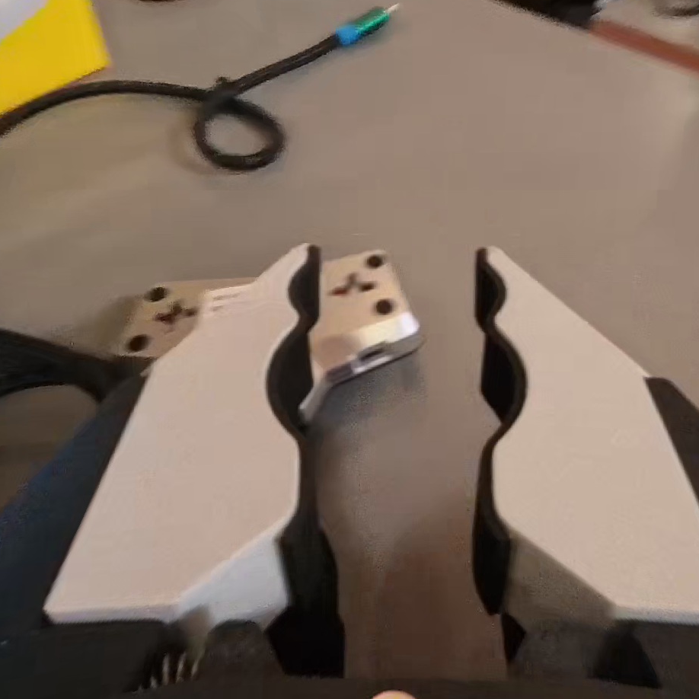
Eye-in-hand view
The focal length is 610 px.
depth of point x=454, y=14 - 14 inches
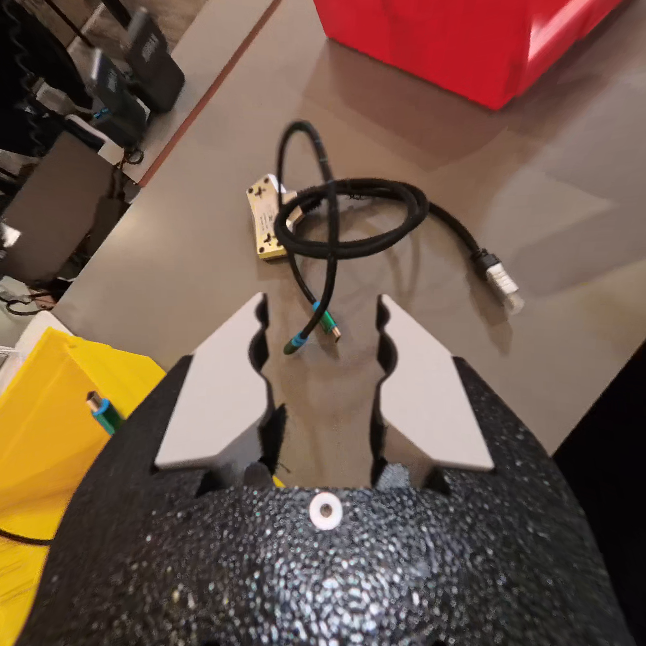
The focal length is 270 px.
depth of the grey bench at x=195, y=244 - 14 inches
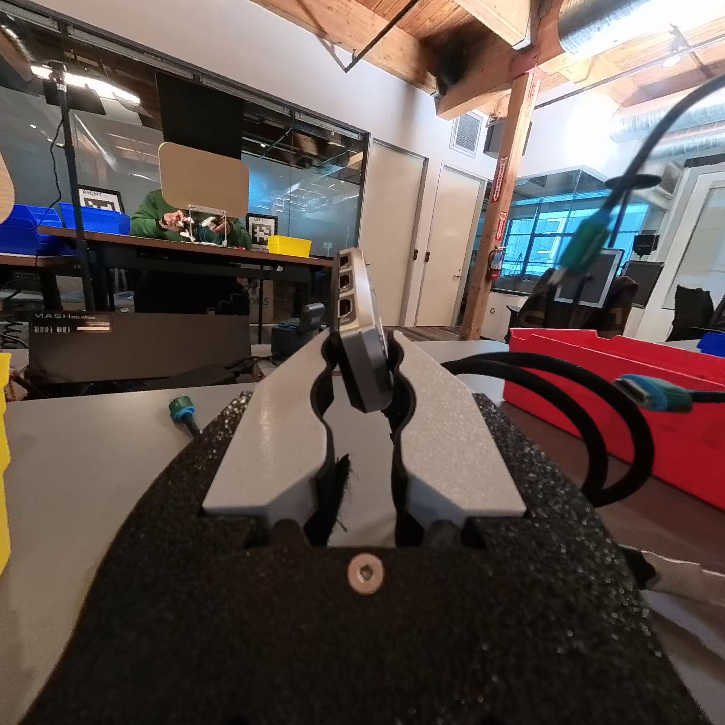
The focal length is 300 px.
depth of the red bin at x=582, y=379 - 5 inches
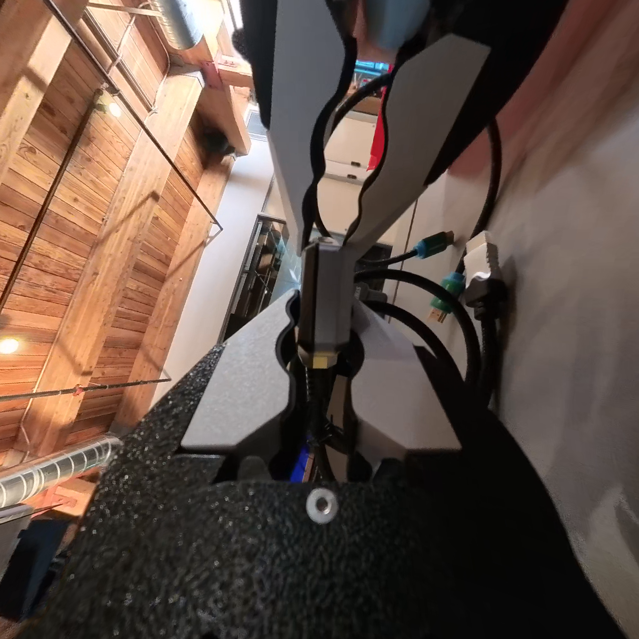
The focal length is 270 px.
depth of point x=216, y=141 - 160 inches
